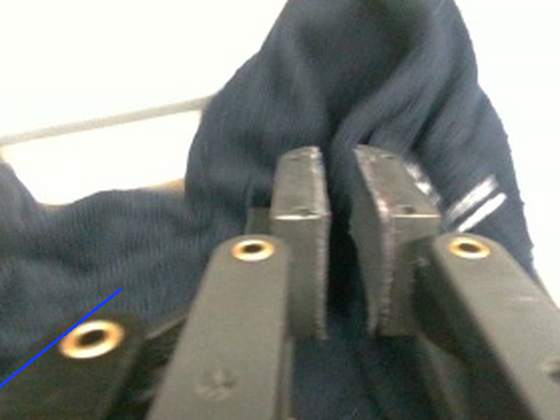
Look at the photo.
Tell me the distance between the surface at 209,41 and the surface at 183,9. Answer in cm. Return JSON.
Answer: {"value_cm": 4.0}
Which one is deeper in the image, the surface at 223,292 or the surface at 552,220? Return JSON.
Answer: {"value": "surface at 552,220"}
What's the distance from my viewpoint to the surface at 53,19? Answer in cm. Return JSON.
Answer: {"value_cm": 28.8}
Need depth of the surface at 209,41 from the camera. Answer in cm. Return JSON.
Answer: {"value_cm": 26.9}
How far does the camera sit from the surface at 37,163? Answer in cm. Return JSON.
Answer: {"value_cm": 22.7}
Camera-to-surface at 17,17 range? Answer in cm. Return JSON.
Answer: {"value_cm": 29.1}
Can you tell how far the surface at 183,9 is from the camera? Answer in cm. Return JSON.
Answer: {"value_cm": 28.9}
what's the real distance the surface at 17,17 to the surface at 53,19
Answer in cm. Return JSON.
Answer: {"value_cm": 2.4}
